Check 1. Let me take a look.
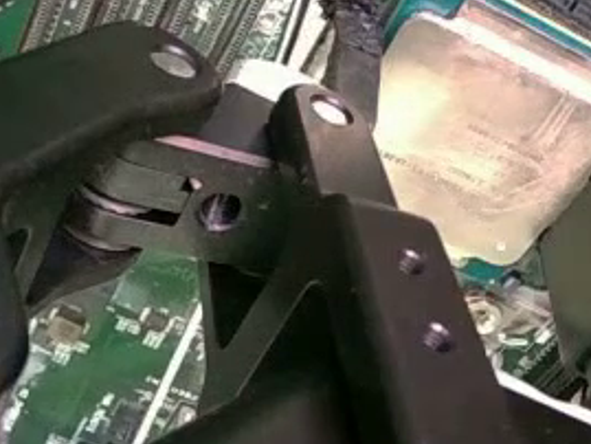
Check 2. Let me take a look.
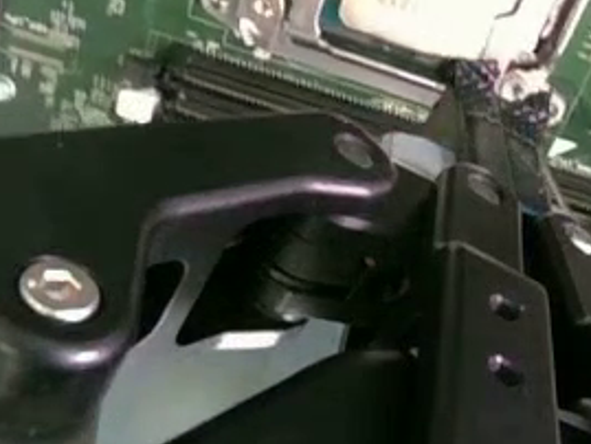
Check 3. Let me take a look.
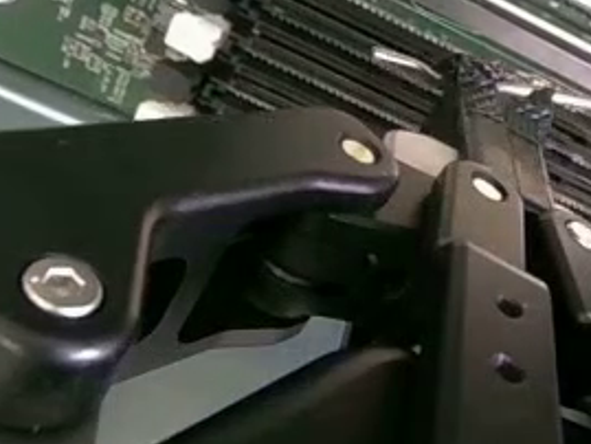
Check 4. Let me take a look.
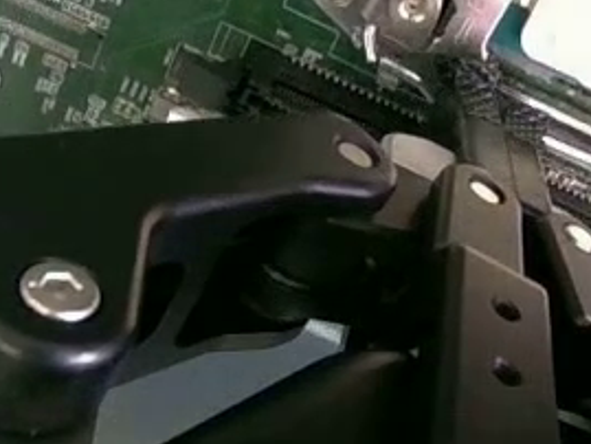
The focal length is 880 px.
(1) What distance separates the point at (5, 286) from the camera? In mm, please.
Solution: 74 mm
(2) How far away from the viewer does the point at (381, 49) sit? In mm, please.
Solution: 149 mm
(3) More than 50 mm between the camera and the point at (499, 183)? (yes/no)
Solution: Yes
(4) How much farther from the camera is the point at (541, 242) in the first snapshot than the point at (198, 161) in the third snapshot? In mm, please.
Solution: 59 mm
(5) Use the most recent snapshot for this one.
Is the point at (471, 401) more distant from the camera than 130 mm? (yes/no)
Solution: No
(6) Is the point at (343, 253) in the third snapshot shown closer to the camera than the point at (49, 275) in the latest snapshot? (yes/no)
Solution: No
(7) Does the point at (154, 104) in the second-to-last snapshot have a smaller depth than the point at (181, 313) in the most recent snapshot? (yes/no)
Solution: No
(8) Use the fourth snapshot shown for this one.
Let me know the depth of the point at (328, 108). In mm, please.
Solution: 156 mm
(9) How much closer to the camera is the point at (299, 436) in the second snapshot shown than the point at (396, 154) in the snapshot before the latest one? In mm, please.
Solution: 50 mm
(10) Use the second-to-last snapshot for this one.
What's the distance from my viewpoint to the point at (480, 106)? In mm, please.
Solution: 145 mm
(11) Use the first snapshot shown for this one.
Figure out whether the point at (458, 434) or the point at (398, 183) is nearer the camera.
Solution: The point at (458, 434)
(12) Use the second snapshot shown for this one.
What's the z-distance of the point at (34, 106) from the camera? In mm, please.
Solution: 257 mm
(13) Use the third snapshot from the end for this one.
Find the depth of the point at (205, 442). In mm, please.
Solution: 73 mm
